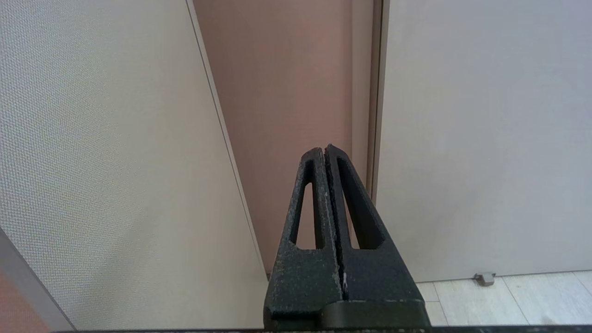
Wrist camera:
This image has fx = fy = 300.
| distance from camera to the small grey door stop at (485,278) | 82 centimeters |
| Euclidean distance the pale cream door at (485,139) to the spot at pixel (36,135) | 68 centimeters |
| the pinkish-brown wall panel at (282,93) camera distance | 62 centimeters |
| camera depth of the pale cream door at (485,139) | 59 centimeters |
